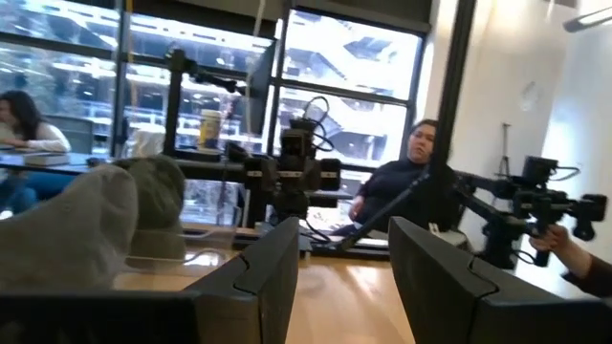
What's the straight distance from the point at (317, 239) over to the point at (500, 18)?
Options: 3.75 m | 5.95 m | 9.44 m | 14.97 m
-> 3.75 m
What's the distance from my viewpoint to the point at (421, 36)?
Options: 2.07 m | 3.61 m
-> 3.61 m
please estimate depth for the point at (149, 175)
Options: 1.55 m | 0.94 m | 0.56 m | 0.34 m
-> 0.56 m
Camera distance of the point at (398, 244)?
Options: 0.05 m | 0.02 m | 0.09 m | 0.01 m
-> 0.09 m
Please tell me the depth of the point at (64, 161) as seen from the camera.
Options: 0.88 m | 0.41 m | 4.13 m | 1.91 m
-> 1.91 m
